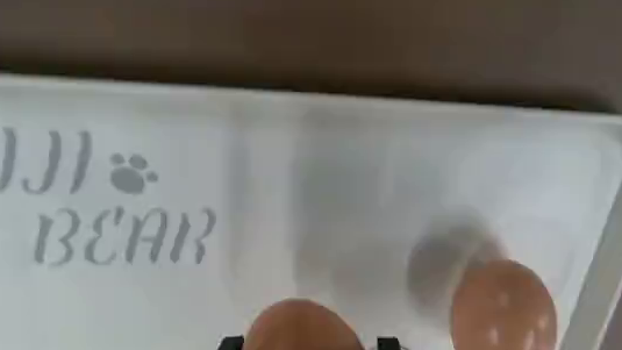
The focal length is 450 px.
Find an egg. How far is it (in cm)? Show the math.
Pixel: (503, 313)
Edge pixels: (451, 324), (556, 324)
Span in pixels = 556 - 451 = 105 px
Actual span: about 4.2 cm
Depth = focal length * actual span / span in pixels = 450 * 4.2 / 105 = 18.0 cm
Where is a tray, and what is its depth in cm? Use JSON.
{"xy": [142, 214], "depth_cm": 16.7}
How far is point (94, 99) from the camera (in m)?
0.149
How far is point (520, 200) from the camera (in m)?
0.195
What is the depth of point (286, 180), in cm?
17.3
